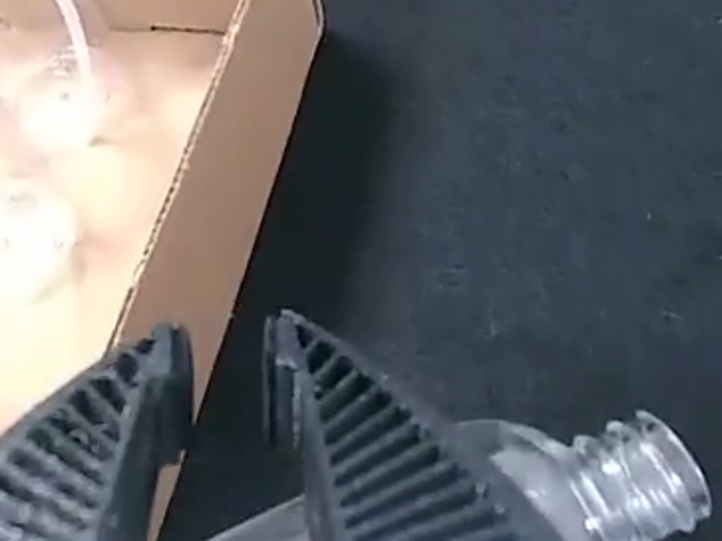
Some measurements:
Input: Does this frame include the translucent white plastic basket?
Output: No.
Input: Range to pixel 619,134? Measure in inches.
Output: Roughly 8 in.
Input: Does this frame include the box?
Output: Yes.
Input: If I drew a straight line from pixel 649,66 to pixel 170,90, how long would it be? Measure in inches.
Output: Roughly 5 in.
